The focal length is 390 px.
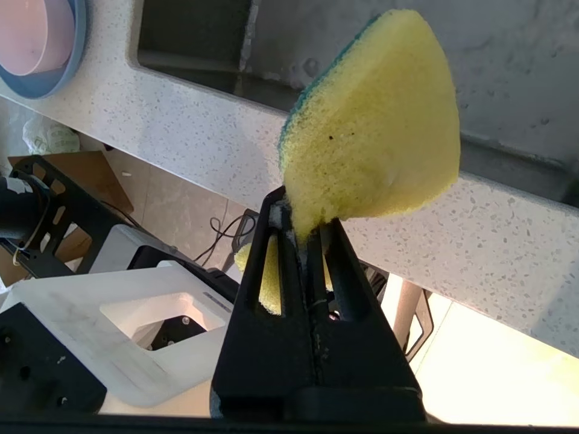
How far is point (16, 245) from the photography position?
539 mm

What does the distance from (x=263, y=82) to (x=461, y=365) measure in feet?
3.45

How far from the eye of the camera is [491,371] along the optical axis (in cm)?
116.8

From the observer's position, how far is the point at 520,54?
463mm

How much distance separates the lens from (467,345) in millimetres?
1189

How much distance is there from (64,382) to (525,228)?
1.096 feet

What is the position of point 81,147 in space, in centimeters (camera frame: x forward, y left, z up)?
(174.3, 97.4, 32.4)

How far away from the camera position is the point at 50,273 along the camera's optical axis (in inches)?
21.12

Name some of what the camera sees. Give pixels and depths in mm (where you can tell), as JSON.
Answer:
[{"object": "grey-blue plate", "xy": [73, 55], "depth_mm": 439}, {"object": "bench lip", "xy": [198, 132], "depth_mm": 410}, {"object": "sponge", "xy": [379, 132]}, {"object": "pink bowl", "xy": [29, 32], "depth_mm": 423}]

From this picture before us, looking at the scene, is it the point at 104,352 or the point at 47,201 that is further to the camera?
the point at 47,201

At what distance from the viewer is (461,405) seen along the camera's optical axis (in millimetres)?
1210

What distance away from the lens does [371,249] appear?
357 mm

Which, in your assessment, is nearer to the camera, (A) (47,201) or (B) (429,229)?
(B) (429,229)

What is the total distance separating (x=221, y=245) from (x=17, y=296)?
47.46 inches

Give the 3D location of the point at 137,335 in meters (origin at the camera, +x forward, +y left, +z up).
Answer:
(0.404, 0.164, -0.127)

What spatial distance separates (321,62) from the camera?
0.56m

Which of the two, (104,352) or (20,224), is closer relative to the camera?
(104,352)

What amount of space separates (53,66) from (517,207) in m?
0.51
